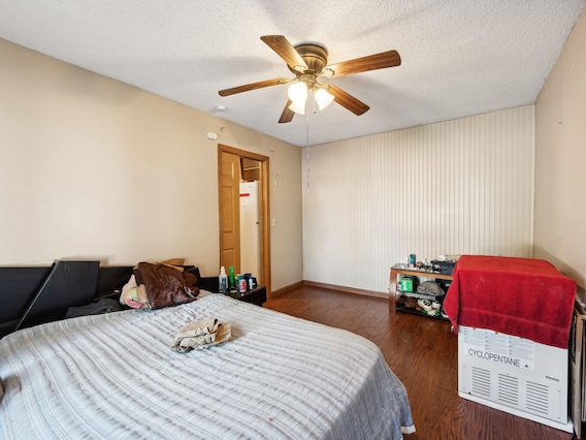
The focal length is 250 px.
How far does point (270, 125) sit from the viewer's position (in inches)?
133

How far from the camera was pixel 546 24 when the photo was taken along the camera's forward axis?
1.58 meters

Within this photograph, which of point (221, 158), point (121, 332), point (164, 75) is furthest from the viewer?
point (221, 158)

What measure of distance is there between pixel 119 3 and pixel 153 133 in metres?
1.16

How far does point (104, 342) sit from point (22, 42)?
6.80 ft

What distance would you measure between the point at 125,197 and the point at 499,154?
13.4 ft

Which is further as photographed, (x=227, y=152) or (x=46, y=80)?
(x=227, y=152)

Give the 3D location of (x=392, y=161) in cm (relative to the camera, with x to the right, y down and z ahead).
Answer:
(147, -86, 368)

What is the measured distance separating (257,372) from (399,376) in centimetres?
150

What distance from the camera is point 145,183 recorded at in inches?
93.4

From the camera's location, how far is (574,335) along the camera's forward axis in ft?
4.82

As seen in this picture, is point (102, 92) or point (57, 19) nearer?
point (57, 19)

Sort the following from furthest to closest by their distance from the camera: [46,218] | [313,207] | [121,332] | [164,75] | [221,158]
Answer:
[313,207]
[221,158]
[164,75]
[46,218]
[121,332]

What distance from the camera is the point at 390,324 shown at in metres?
2.94

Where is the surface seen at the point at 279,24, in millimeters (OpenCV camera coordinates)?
(-88, -1221, 1554)

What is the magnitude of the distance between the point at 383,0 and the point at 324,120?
5.93ft

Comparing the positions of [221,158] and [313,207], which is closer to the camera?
[221,158]

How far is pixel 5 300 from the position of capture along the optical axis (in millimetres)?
1612

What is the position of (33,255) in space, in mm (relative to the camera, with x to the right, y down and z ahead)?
(-1824, 249, 1742)

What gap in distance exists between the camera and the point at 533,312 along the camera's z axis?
1542mm

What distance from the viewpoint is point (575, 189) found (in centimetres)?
163

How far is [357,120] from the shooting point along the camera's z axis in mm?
3199

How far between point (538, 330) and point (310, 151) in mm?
3718
